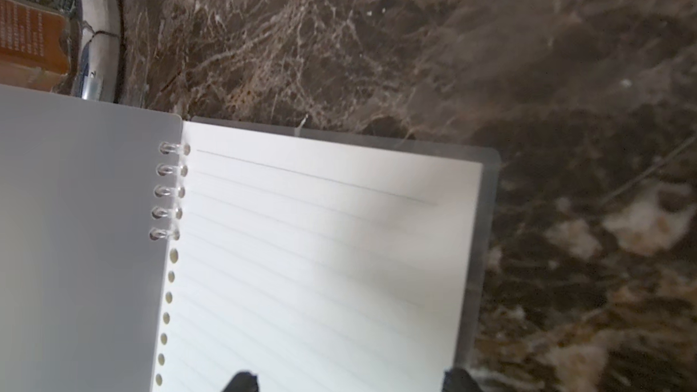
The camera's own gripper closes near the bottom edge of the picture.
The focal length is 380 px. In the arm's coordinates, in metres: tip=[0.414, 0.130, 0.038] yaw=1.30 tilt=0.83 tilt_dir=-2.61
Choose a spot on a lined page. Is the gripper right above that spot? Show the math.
Lined page: at (315, 289)
Spot straight below the gripper: (402, 359)
Offset right in the image: about -0.035 m
Offset up in the image: about 0.014 m
Image right, in the arm's axes = (cos(yaw), sin(yaw)) = (cos(1.30), sin(1.30)) = (0.267, 0.964)
Image up, in the arm's axes = (-sin(yaw), cos(yaw)) = (-0.964, 0.267)
Move = offset right * image right + offset up * image up = -0.035 * (0.267, 0.964) + 0.014 * (-0.964, 0.267) = (-0.023, -0.030) m
Goal = tip + move = (0.414, 0.130) + (-0.023, -0.030) = (0.391, 0.100) m
Distance to move = sqrt((-0.023)^2 + (-0.030)^2) = 0.038 m
Lined up (within 0.02 m)? 0.038 >= 0.02, so no
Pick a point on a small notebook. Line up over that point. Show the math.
Small notebook: at (292, 249)
Spot straight below the gripper: (402, 359)
Offset right in the image: about -0.047 m
Offset up in the image: about 0.027 m
Image right, in the arm's axes = (cos(yaw), sin(yaw)) = (cos(1.30), sin(1.30)) = (0.267, 0.964)
Image up, in the arm's axes = (-sin(yaw), cos(yaw)) = (-0.964, 0.267)
Move = offset right * image right + offset up * image up = -0.047 * (0.267, 0.964) + 0.027 * (-0.964, 0.267) = (-0.039, -0.038) m
Goal = tip + move = (0.414, 0.130) + (-0.039, -0.038) = (0.375, 0.092) m
Distance to move = sqrt((-0.039)^2 + (-0.038)^2) = 0.054 m
Lined up before moving (within 0.02 m)? 0.054 >= 0.02, so no
